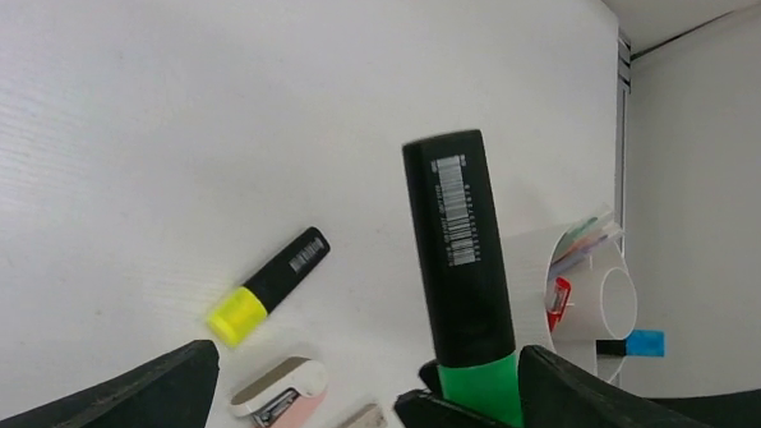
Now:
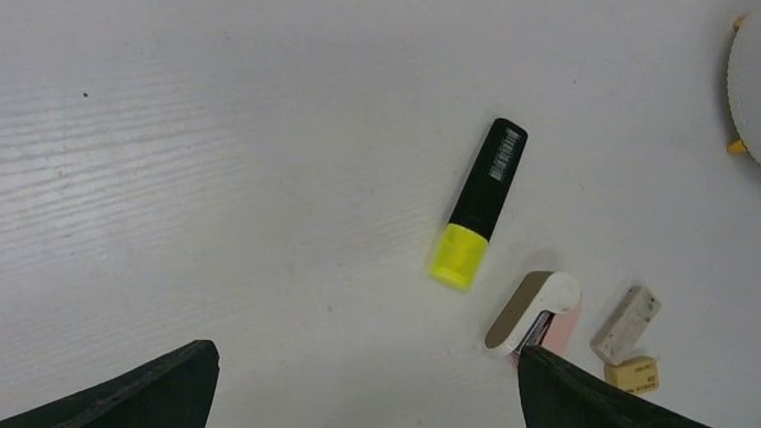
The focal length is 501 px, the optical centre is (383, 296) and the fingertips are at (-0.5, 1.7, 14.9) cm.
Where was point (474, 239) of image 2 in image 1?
[257, 307]
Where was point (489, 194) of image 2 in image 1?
[283, 278]
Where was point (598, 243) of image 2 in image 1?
[355, 357]
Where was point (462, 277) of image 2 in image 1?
[235, 335]
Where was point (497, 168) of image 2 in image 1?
[297, 261]
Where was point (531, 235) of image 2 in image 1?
[305, 327]
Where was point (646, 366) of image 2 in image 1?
out of view
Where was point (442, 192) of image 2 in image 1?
[246, 261]
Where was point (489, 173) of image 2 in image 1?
[289, 262]
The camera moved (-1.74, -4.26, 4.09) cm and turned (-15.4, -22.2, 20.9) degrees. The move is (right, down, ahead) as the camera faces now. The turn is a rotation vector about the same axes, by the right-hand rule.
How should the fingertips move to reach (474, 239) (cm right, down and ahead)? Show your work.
In image 1: (257, 307)
Lens distortion: small
Corrected for the turn = (257, 307) rotated by (15.4, 22.2, -20.9) degrees = (438, 182)
Shift in y = 182 - 239 = -57 px
Pixels from centre = 182 - 296 = -114 px
Depth = (focal length * move down - pixels from centre * move ahead) / shift = (501 * (-4.26) - (-114) * 4.09) / (-57) = (-2134.26 - (-466.26)) / (-57) = -1668 / (-57) = 29.3 cm
Right of the camera = (x - centre x) * depth / focal length = (474 - 383) * 29.3 / 501 = 5.3 cm
Down from the camera = (y - centre y) * depth / focal length = (239 - 296) * 29.3 / 501 = -3.3 cm
Offset = (right, down, depth) - fingertips = (5.3, -3.3, 29.3) - (-0.5, 1.7, 14.9) = (5.8, -5.0, 14.4) cm
If I closed now, would that point be between the fingertips? no
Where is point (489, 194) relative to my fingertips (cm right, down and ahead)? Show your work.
In image 1: (283, 278)
Lens distortion: small
Corrected for the turn = (283, 278) rotated by (15.4, 22.2, -20.9) degrees = (451, 143)
Shift in y = 143 - 194 = -51 px
Pixels from centre = 143 - 296 = -153 px
Depth = (focal length * move down - pixels from centre * move ahead) / shift = (501 * (-4.26) - (-153) * 4.09) / (-51) = (-2134.26 - (-625.77)) / (-51) = -1508.49 / (-51) = 29.6 cm
Right of the camera = (x - centre x) * depth / focal length = (489 - 383) * 29.6 / 501 = 6.3 cm
Down from the camera = (y - centre y) * depth / focal length = (194 - 296) * 29.6 / 501 = -6.0 cm
Offset = (right, down, depth) - fingertips = (6.3, -6.0, 29.6) - (-0.5, 1.7, 14.9) = (6.8, -7.7, 14.7) cm
If I closed now, would that point be between the fingertips? no
